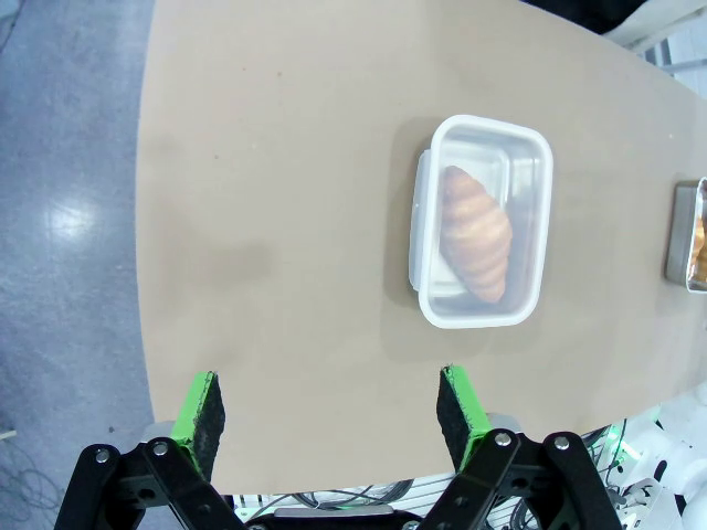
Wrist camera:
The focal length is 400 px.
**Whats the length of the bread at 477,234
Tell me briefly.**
It's about 123 millimeters long.

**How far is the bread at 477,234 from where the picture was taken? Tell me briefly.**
415 millimeters from the camera.

